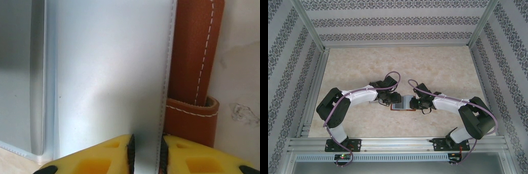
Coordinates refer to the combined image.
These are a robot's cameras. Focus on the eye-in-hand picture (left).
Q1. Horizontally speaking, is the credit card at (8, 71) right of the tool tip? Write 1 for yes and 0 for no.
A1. 0

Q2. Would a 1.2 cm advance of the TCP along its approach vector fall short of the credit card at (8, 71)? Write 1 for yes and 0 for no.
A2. 1

